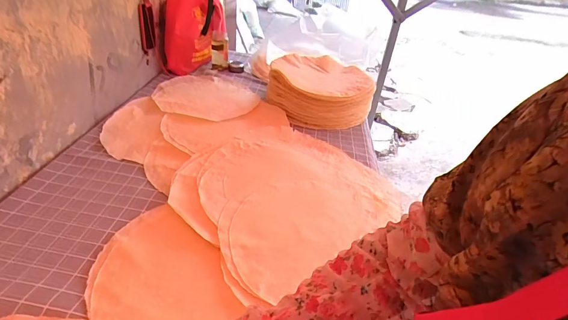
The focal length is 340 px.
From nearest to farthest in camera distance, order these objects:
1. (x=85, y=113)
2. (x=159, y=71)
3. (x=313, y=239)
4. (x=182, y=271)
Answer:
1. (x=182, y=271)
2. (x=313, y=239)
3. (x=85, y=113)
4. (x=159, y=71)

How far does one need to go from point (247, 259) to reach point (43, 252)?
369 mm

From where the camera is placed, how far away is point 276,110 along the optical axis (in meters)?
1.109

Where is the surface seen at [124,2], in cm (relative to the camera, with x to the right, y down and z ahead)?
(-52.6, -52.0, 111.7)

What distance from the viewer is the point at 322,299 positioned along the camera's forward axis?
0.358 m

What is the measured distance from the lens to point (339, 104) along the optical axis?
3.489ft

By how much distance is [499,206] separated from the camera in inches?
7.41

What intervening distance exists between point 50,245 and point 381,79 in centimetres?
160.5

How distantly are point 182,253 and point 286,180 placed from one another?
300 millimetres

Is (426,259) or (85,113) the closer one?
(426,259)

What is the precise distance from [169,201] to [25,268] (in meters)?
0.267

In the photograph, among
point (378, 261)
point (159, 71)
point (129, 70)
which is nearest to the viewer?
point (378, 261)

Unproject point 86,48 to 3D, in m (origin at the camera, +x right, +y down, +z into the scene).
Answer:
(-0.550, -0.311, 0.940)

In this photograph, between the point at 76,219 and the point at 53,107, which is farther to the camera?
the point at 53,107

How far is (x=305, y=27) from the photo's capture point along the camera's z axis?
5.438 feet

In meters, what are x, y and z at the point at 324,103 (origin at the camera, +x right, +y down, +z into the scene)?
(0.127, -0.177, 1.052)

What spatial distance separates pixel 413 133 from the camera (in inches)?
100.40

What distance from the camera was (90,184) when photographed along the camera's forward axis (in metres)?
0.774

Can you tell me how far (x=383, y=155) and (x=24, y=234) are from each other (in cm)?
203.8

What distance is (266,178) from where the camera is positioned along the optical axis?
0.815m

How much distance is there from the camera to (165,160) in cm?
86.1

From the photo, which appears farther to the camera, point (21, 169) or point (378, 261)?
point (21, 169)

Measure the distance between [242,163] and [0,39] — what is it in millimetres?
563
